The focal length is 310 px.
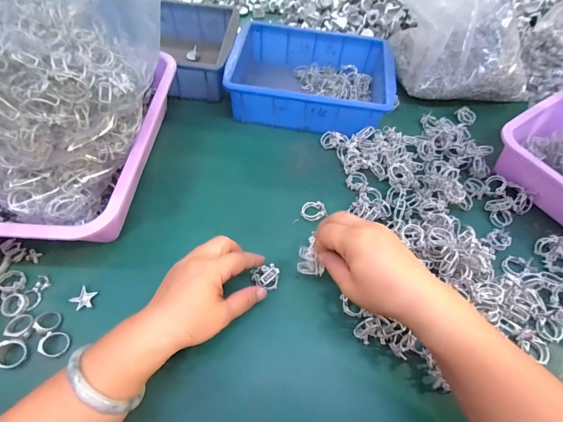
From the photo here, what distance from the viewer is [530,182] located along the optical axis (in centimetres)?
40.6

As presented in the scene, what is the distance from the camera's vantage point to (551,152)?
1.380 ft

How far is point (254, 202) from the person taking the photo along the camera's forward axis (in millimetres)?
414

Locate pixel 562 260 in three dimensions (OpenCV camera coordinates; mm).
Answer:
(338, 60, 368)

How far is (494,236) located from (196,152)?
0.412 metres

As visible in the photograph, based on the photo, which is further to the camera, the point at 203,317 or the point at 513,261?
the point at 513,261

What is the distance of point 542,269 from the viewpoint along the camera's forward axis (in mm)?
378

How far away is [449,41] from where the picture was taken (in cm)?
49.3

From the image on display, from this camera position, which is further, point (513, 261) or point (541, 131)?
point (541, 131)

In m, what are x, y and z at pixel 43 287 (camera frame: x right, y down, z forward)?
(-0.258, 0.083, 0.332)

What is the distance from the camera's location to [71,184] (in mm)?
314

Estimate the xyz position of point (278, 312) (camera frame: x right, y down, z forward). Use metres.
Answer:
(-0.003, 0.111, 0.334)

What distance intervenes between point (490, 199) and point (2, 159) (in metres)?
0.556

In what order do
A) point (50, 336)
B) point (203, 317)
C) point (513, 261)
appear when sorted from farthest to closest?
point (513, 261) → point (50, 336) → point (203, 317)

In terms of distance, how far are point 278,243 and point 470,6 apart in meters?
0.451

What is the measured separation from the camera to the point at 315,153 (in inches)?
18.11

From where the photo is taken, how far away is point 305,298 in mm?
345

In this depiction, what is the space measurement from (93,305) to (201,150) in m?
0.241

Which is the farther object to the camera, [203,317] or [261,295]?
[261,295]

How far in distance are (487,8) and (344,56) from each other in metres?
0.239

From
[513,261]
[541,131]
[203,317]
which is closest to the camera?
[203,317]

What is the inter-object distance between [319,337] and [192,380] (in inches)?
5.19

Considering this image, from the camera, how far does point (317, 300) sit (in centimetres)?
34.4
